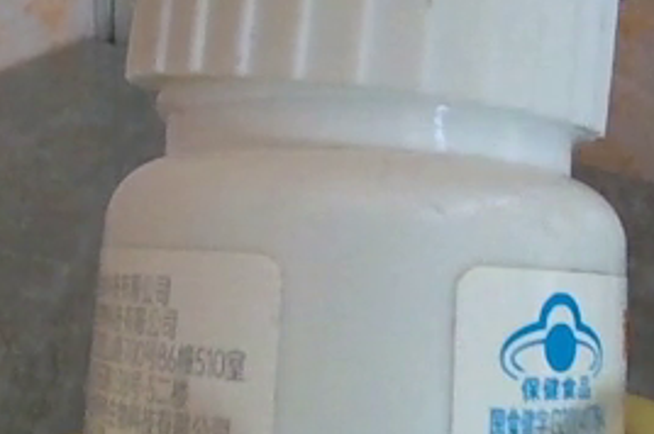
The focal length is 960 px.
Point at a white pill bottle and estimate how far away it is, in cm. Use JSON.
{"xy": [359, 330], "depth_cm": 6.5}
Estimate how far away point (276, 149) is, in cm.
6.9
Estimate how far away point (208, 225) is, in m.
0.068
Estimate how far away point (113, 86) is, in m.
0.700
